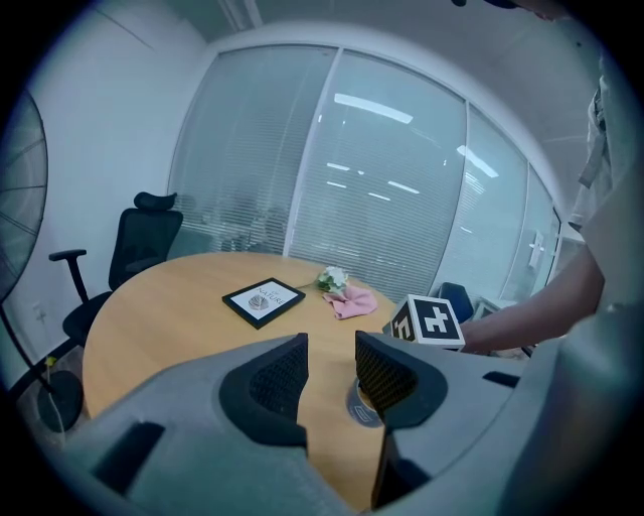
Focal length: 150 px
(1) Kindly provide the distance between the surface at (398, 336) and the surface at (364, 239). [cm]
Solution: 77.4 cm
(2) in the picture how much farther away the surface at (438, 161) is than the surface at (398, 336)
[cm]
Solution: 60.0 cm
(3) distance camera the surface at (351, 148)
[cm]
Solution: 76.3 cm
